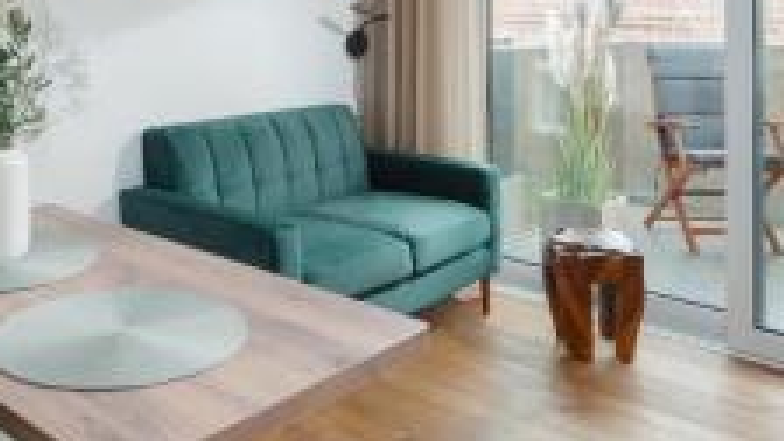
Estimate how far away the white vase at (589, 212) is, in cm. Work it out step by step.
Edges: (541, 214), (626, 214)
True size ≈ 37.8 cm
Apparent size = 626 - 541 = 85 px
Focal length ≈ 940 px
Distance from the camera = focal length · true size / apparent size = 940 · 37.8 / 85 = 418.0 cm
